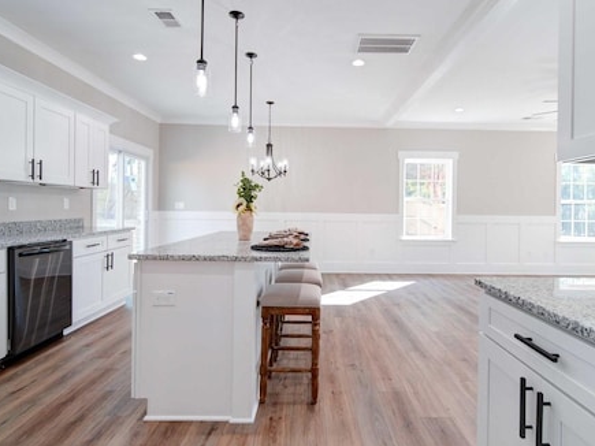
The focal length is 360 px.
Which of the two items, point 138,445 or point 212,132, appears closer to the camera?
point 138,445

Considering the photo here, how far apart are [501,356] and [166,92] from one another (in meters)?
5.05

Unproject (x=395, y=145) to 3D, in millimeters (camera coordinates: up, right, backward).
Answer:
(1392, 1771, -6373)

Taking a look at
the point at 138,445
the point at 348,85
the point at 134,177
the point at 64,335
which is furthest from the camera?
the point at 134,177

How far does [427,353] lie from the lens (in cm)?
302

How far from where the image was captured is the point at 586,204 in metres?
6.20

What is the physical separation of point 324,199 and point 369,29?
3.67 metres

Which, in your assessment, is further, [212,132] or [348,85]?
[212,132]

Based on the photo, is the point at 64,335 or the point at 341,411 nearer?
the point at 341,411

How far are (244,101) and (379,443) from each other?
4.65m

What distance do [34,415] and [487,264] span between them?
250 inches

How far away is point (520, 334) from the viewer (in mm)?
1189

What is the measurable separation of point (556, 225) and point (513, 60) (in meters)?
3.92

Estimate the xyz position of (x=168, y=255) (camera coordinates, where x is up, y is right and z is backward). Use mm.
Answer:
(-173, -710, -2066)

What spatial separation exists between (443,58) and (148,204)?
504 cm

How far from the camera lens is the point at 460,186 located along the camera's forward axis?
20.7 ft

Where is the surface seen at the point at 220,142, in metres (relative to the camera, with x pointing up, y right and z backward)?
(1.44, -1.35, -6.49)

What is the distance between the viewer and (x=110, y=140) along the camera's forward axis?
190 inches

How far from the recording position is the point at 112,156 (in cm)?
529

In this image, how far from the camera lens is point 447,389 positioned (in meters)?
2.45

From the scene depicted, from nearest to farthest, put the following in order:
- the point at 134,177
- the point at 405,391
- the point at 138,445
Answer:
1. the point at 138,445
2. the point at 405,391
3. the point at 134,177

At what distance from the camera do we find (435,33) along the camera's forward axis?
121 inches

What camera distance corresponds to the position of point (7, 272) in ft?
9.08
